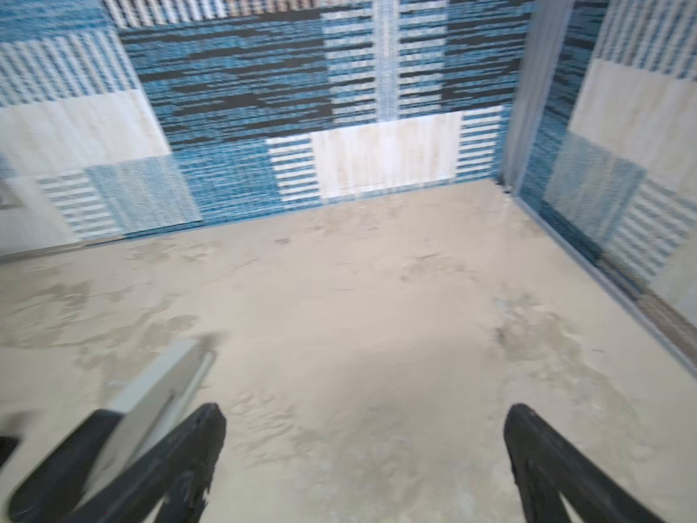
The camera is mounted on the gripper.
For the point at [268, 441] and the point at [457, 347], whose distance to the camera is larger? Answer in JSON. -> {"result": "point at [457, 347]"}
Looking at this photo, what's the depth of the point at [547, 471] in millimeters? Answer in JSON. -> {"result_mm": 73}
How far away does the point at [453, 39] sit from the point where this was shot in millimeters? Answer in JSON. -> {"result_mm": 414}
